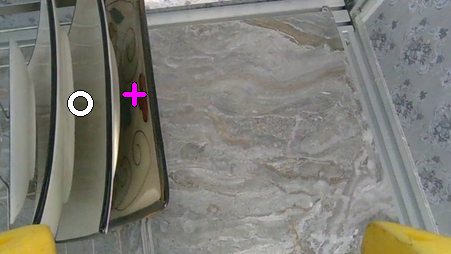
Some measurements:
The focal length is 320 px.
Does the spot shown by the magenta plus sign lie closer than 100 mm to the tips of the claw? No
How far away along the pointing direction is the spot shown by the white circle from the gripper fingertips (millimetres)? ~136 mm
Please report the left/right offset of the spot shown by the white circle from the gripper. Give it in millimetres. Left by 89 mm
